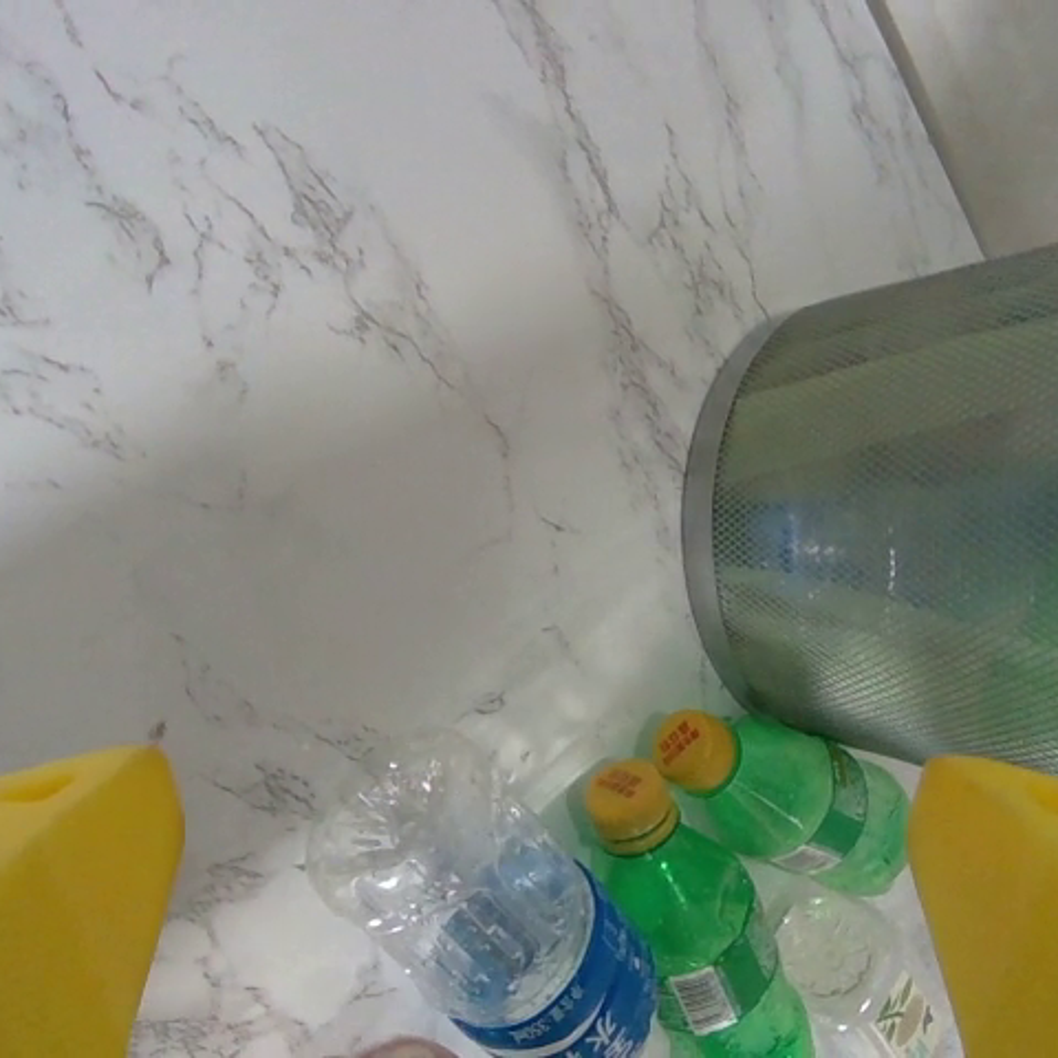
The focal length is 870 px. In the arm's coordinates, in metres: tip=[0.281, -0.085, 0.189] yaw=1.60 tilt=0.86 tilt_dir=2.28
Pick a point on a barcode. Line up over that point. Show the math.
Barcode: pixel (702, 997)
Going straight down, the gripper lands at: (101, 622)
Error right in the picture ≈ 0.183 m
Error up in the picture ≈ -0.144 m
Picture right, in the arm's axes = (cos(yaw), sin(yaw)) = (cos(1.60), sin(1.60)) = (-0.029, 1.000)
Picture up, in the arm's axes = (-sin(yaw), cos(yaw)) = (-1.000, -0.029)
Move = error right * picture right + error up * picture up = 0.183 * (-0.029, 1.000) + (-0.144) * (-1.000, -0.029) = (0.139, 0.187) m
Target = tip + move = (0.281, -0.085) + (0.139, 0.187) = (0.420, 0.102) m
Distance to move = sqrt(0.139^2 + 0.187^2) = 0.233 m
Lined up before the move (within 0.02 m)? 0.233 >= 0.02, so no
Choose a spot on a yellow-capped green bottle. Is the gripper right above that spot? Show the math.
Yellow-capped green bottle: pixel (794, 803)
Going straight down, the gripper lands at: (101, 622)
Error right in the picture ≈ 0.240 m
Error up in the picture ≈ -0.086 m
Picture right, in the arm's axes = (cos(yaw), sin(yaw)) = (cos(1.60), sin(1.60)) = (-0.029, 1.000)
Picture up, in the arm's axes = (-sin(yaw), cos(yaw)) = (-1.000, -0.029)
Move = error right * picture right + error up * picture up = 0.240 * (-0.029, 1.000) + (-0.086) * (-1.000, -0.029) = (0.079, 0.242) m
Target = tip + move = (0.281, -0.085) + (0.079, 0.242) = (0.360, 0.157) m
Distance to move = sqrt(0.079^2 + 0.242^2) = 0.255 m
Lined up (within 0.02 m)? 0.255 >= 0.02, so no
